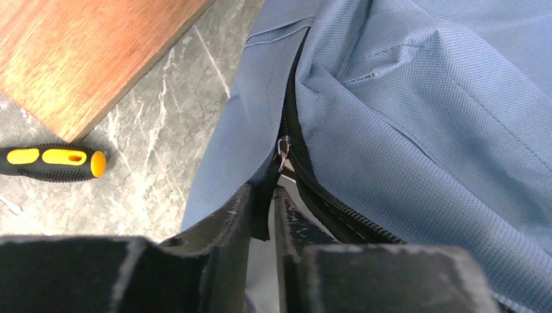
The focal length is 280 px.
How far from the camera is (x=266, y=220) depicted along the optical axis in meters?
0.139

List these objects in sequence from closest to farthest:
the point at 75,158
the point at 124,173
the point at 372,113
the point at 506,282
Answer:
the point at 506,282
the point at 372,113
the point at 75,158
the point at 124,173

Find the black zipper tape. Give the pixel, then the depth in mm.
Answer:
(262, 209), 137 mm

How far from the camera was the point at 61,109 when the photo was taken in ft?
0.723

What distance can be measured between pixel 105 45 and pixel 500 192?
29.5 cm

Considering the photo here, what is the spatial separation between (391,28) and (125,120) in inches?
8.53

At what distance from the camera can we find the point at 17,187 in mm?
227

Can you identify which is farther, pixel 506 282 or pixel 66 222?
pixel 66 222

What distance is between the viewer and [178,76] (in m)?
0.249

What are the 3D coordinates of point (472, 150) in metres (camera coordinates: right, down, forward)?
(0.107, -0.004, 0.150)

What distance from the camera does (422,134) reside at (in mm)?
149

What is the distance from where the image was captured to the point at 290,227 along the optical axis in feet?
0.290

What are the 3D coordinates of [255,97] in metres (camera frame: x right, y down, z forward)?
(-0.012, -0.036, 0.169)

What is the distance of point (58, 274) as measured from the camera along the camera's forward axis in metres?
0.031

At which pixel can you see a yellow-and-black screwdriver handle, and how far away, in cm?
[52,162], 20.5 cm

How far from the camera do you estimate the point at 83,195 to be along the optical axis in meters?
0.236

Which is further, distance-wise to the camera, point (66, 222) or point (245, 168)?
point (66, 222)

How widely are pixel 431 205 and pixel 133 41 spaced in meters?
0.245

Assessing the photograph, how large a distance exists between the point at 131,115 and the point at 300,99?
175 mm
